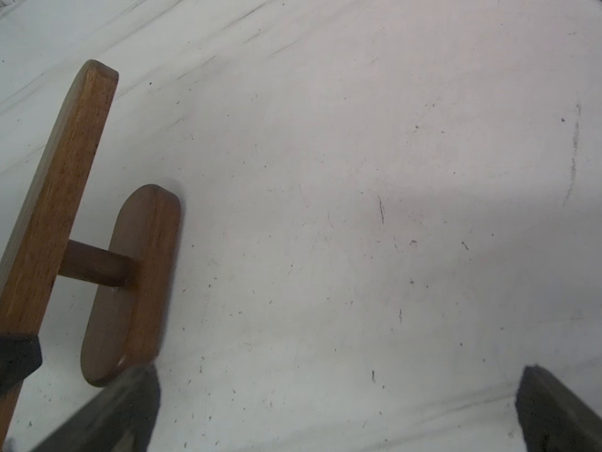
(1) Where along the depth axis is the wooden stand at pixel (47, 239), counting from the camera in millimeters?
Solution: ~207 mm
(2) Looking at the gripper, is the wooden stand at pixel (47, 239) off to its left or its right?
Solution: left
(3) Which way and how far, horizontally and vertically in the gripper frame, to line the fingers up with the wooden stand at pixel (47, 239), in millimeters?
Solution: left 161 mm, then down 35 mm
